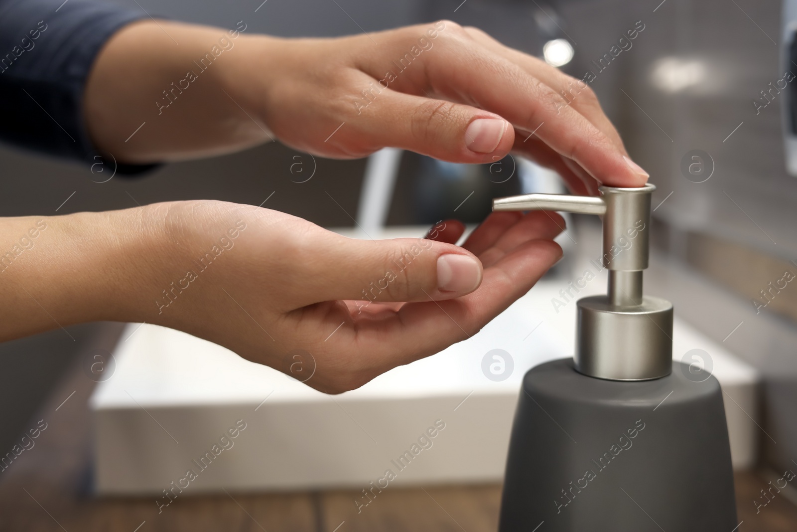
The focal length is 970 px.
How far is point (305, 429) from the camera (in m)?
0.500
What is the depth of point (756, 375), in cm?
50.6
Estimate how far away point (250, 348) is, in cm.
38.2
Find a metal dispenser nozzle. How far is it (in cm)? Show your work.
Location: (625, 308)
Opposite edges: (590, 196), (641, 380)
Apparent span = sqrt((641 - 590)**2 + (380 - 196)**2) = 191 px
Physical span ~ 7.3 cm
Distance from the camera = focal length * physical span / apparent span = 970 * 7.3 / 191 = 37.1 cm
